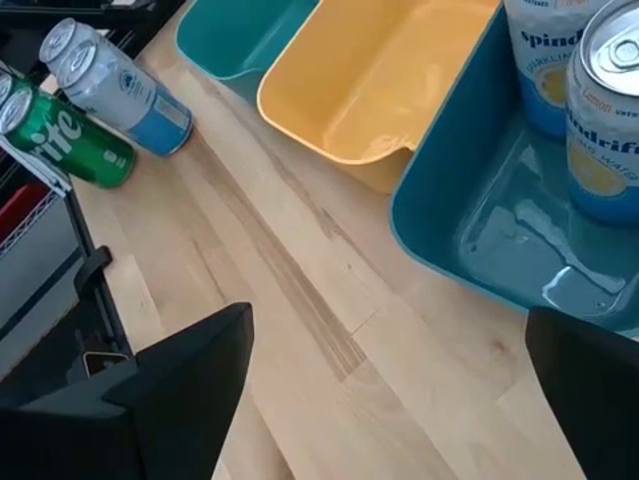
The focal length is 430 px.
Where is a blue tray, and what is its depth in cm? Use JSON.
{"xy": [486, 222], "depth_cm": 29.6}
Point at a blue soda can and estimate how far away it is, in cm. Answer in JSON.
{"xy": [107, 86], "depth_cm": 39.9}
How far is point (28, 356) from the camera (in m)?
1.819
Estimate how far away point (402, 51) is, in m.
0.385
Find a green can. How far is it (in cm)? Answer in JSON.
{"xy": [48, 131], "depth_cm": 42.8}
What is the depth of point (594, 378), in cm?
8.1
